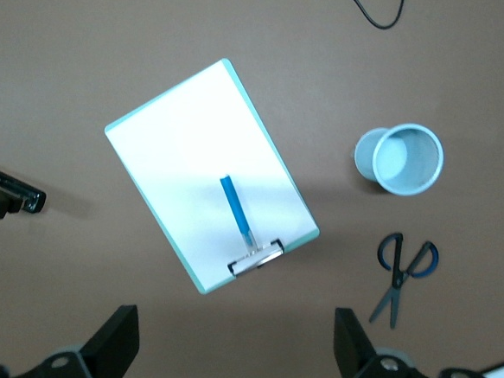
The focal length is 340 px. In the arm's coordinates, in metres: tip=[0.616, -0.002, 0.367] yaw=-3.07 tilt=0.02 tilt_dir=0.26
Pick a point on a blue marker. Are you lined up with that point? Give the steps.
Blue marker: at (231, 195)
Going straight down, the gripper lands at: (257, 204)
Gap right in the image ≈ -0.040 m
Gap up in the image ≈ 0.017 m
Image right, in the arm's axes = (cos(yaw), sin(yaw)) = (cos(-3.07), sin(-3.07)) = (-0.997, -0.072)
Image up, in the arm's axes = (-sin(yaw), cos(yaw)) = (0.072, -0.997)
Move = gap right × image right + gap up × image up = -0.040 × (-0.997, -0.072) + 0.017 × (0.072, -0.997) = (0.041, -0.014) m
New position = tip + move = (0.616, -0.002) + (0.041, -0.014) = (0.657, -0.016) m
Distance to move = √(0.041² + (-0.014)²) = 0.043 m
Lined up (within 0.02 m)? 0.043 ≥ 0.02, so no
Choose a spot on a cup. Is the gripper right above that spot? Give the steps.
Cup: at (400, 157)
Going straight down, the gripper lands at: (257, 204)
Gap right in the image ≈ 0.221 m
Gap up in the image ≈ 0.069 m
Image right, in the arm's axes = (cos(yaw), sin(yaw)) = (cos(-3.07), sin(-3.07)) = (-0.997, -0.072)
Image up, in the arm's axes = (-sin(yaw), cos(yaw)) = (0.072, -0.997)
Move = gap right × image right + gap up × image up = 0.221 × (-0.997, -0.072) + 0.069 × (0.072, -0.997) = (-0.215, -0.085) m
New position = tip + move = (0.616, -0.002) + (-0.215, -0.085) = (0.401, -0.087) m
Distance to move = √((-0.215)² + (-0.085)²) = 0.231 m
Lined up (within 0.02 m)? 0.231 ≥ 0.02, so no
